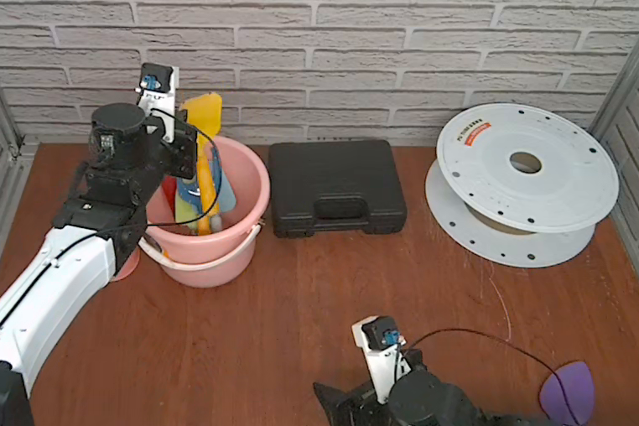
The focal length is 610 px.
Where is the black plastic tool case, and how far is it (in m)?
(356, 185), 1.099 m
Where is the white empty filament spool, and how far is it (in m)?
(525, 186), 1.038 m
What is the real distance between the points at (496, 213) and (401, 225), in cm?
16.2
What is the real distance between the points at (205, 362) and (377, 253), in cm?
35.4
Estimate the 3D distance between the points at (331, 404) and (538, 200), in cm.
55.6
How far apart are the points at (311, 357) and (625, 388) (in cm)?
46.9
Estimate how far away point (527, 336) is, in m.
0.96
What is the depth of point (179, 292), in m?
1.01
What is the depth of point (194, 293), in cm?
100.6
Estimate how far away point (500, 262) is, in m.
1.05
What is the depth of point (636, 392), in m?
0.91
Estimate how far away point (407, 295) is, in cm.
101.0
